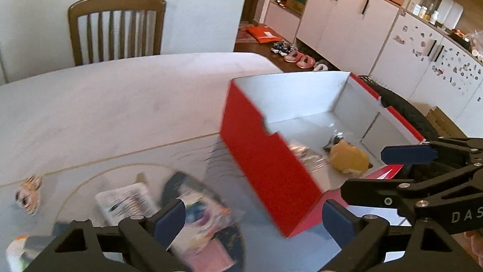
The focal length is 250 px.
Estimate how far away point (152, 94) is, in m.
0.452
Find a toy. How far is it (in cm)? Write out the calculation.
Pixel: (348, 158)
Endpoints: (343, 173), (357, 147)
Span in pixels = sqrt((357 - 343)^2 + (173 - 147)^2) = 30 px
Physical span ≈ 4.8 cm
Distance from the camera = focal length * physical span / span in pixels = 250 * 4.8 / 30 = 40.0 cm
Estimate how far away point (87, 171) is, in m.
0.303
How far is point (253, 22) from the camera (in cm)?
300.8
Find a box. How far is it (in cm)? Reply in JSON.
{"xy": [295, 112], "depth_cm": 48.4}
